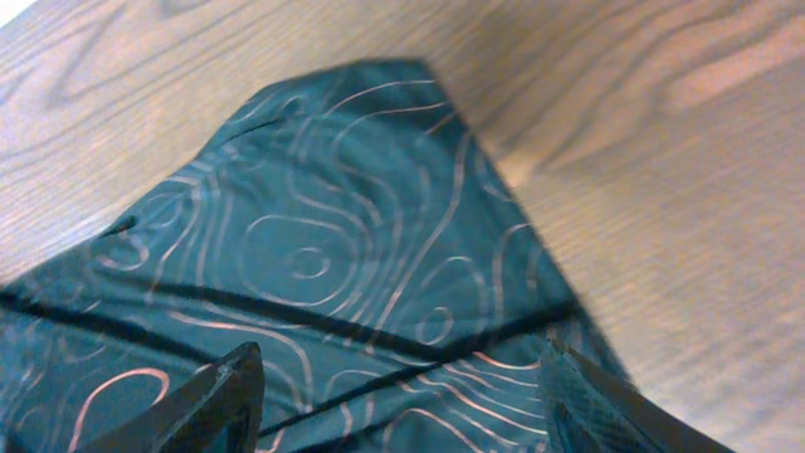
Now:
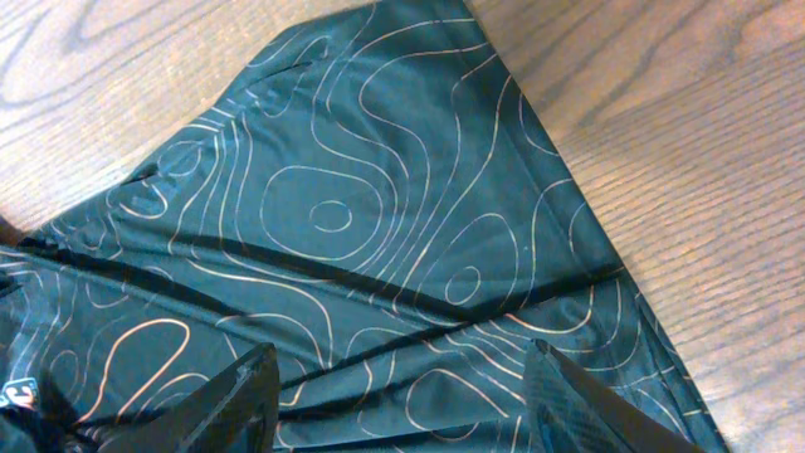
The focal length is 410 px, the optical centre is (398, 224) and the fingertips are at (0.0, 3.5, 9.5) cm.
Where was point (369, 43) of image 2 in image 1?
[340, 102]
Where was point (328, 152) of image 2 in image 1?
[304, 203]
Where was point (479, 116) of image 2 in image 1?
[443, 167]
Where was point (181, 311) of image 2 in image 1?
[159, 361]
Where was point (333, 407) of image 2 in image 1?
[314, 451]
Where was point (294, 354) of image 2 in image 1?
[274, 400]
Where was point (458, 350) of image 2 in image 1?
[432, 389]
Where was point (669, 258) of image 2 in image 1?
[620, 295]
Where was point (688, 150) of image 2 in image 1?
[630, 196]
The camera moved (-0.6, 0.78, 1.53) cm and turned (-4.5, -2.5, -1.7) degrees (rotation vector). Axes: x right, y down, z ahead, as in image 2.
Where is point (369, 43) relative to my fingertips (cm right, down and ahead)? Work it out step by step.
Same point in image 1: (340, 102)
Lens distortion: small
With the camera's turn undone = (340, 102) rotated by (4.5, 2.5, 1.7) degrees = (361, 65)
Disparity in y = 65 − 43 = 22 px
Pixels from centre = 65 − 224 = -159 px
Depth = (focal length × move down − pixels from centre × move ahead) / disparity = (410 × 0.78 − (-159) × 1.53) / 22 = (319.8 − (-243.27)) / 22 = 563.07 / 22 = 25.6 cm
Right of the camera = (x − centre x) × depth / focal length = (369 − 398) × 25.6 / 410 = -1.8 cm
Down from the camera = (y − centre y) × depth / focal length = (43 − 224) × 25.6 / 410 = -11.3 cm
Offset = (right, down, depth) − fingertips = (-1.8, -11.3, 25.6) − (0.0, 3.5, 9.5) = (-1.8, -14.8, 16.1) cm
Is that point where the fingertips would close? no
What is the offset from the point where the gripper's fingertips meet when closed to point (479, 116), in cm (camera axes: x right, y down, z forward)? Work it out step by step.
Same point in image 1: (443, 167)
Lens distortion: small
With the camera's turn undone = (443, 167) rotated by (4.5, 2.5, 1.7) degrees = (464, 135)
Disparity in y = 135 − 116 = 19 px
Pixels from centre = 135 − 224 = -89 px
Depth = (focal length × move down − pixels from centre × move ahead) / disparity = (410 × 0.78 − (-89) × 1.53) / 19 = (319.8 − (-136.17)) / 19 = 455.97 / 19 = 24.0 cm
Right of the camera = (x − centre x) × depth / focal length = (479 − 398) × 24.0 / 410 = 4.7 cm
Down from the camera = (y − centre y) × depth / focal length = (116 − 224) × 24.0 / 410 = -6.3 cm
Offset = (right, down, depth) − fingertips = (4.7, -6.3, 24.0) − (0.0, 3.5, 9.5) = (4.7, -9.8, 14.5) cm
Is that point where the fingertips would close? no
